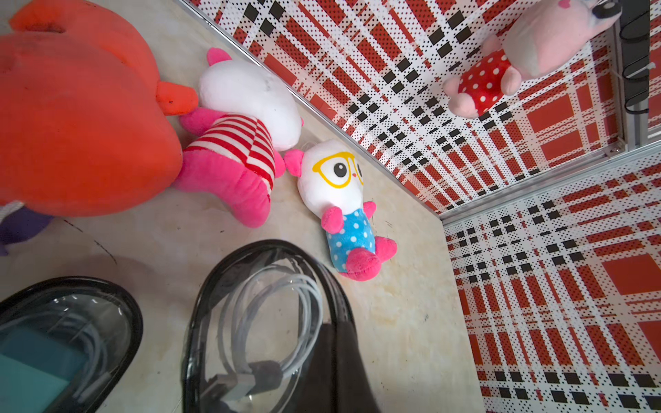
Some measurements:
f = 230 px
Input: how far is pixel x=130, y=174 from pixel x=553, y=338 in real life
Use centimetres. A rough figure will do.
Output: about 81 centimetres
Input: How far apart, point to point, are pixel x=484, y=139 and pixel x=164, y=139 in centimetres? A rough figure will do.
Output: about 66 centimetres
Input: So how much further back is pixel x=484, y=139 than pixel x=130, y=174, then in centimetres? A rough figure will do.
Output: about 43 centimetres
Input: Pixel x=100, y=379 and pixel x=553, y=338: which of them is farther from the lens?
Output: pixel x=553, y=338
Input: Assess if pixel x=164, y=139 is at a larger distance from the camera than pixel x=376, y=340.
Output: no
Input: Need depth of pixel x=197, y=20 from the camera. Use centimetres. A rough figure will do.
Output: about 37 centimetres
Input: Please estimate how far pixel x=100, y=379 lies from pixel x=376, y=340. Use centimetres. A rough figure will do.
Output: about 32 centimetres
